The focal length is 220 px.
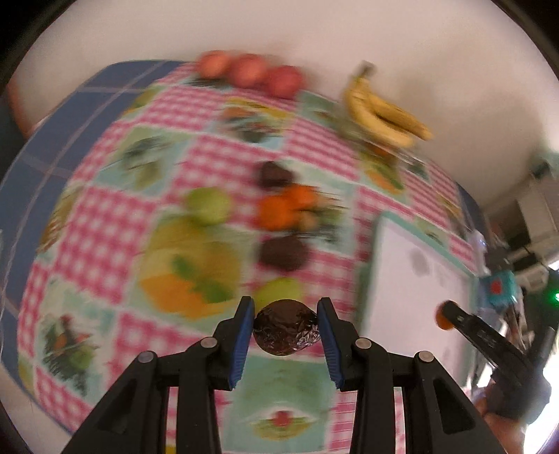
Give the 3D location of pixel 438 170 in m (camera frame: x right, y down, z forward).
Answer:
(0.437, -0.211, 0.461)

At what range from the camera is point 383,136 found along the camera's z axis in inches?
12.20

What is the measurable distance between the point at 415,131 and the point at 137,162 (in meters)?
0.486

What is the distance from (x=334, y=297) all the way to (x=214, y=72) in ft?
1.482

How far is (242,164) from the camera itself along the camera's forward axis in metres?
0.268

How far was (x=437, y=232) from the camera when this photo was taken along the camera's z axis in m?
0.346

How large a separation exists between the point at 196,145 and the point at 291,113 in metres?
0.189

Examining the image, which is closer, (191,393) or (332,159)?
(191,393)

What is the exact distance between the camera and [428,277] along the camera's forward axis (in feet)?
0.988

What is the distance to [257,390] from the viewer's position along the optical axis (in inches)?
7.05

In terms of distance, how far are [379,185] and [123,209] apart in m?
0.380

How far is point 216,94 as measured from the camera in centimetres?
30.6

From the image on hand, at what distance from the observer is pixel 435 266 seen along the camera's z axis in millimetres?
317

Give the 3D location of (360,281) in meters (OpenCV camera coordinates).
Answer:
(0.099, 0.046, 0.260)

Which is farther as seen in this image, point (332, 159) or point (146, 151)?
point (332, 159)

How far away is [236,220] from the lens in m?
0.239

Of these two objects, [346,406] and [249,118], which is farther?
[249,118]
